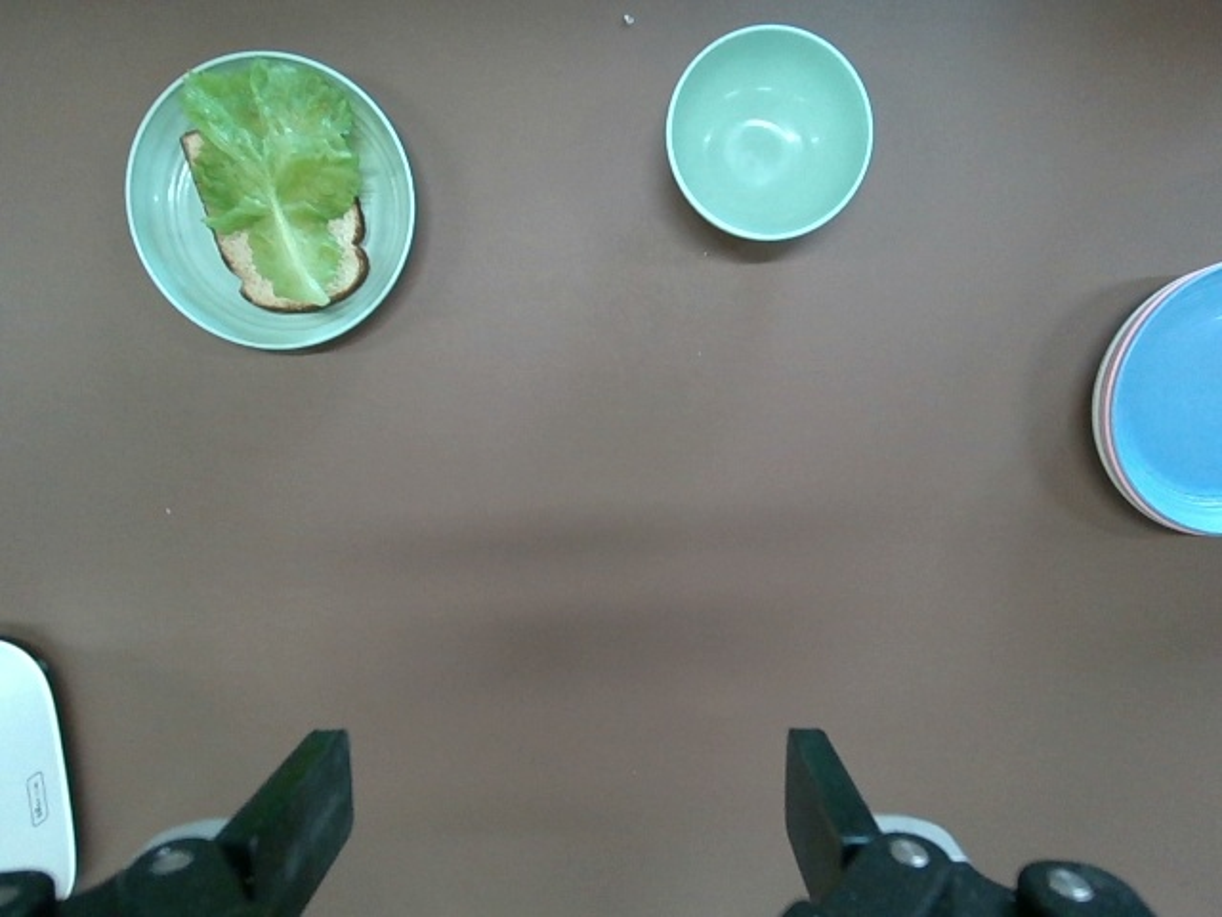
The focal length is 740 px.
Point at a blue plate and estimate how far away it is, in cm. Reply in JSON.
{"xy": [1169, 377], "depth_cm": 53.9}
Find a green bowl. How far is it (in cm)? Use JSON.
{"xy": [770, 123], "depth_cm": 51.1}
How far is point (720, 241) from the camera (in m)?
0.536
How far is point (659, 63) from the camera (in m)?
0.522
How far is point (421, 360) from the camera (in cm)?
54.5
